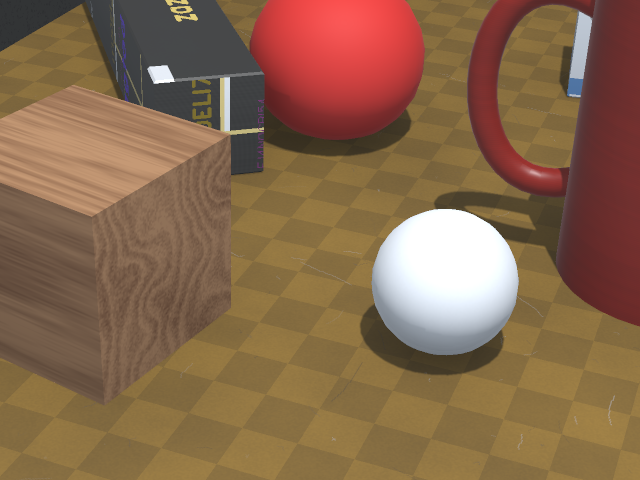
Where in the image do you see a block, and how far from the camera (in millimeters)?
(109,238), 321 millimeters

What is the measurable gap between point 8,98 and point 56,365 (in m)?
0.203

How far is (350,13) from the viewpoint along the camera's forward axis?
0.454 m

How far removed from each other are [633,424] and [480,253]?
0.208ft

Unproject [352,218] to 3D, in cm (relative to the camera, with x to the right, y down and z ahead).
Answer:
(1.2, -0.8, 43.8)

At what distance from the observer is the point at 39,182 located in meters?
0.326

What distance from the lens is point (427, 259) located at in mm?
344

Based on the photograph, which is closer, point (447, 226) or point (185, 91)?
point (447, 226)

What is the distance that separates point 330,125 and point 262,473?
0.182 meters

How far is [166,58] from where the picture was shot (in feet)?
1.488

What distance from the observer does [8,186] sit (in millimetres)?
324

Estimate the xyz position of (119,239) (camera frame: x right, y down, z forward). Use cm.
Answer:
(-5.3, 0.0, 32.4)

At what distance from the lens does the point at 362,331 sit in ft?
1.237

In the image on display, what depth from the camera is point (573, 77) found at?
53.2 centimetres

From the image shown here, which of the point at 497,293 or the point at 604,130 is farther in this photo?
the point at 604,130

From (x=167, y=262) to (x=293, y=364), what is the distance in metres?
0.048

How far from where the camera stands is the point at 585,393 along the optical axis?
0.354 metres

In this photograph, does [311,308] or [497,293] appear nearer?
[497,293]
